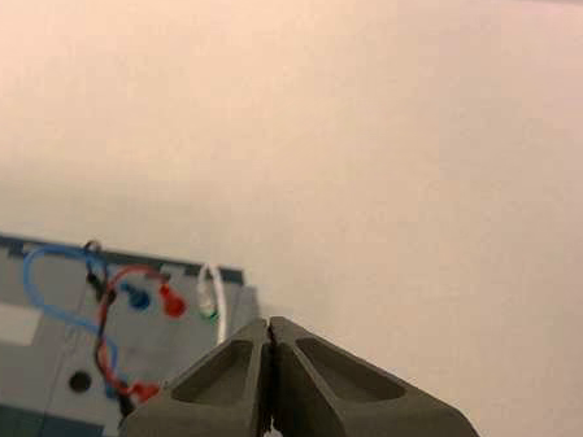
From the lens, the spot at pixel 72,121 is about 0.521 metres away.
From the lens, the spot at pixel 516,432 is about 0.392 metres away.
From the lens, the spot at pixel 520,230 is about 0.465 metres away.
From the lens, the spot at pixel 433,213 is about 0.473 metres away.
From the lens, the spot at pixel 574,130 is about 0.510 metres away.
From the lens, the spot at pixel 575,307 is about 0.435 metres away.
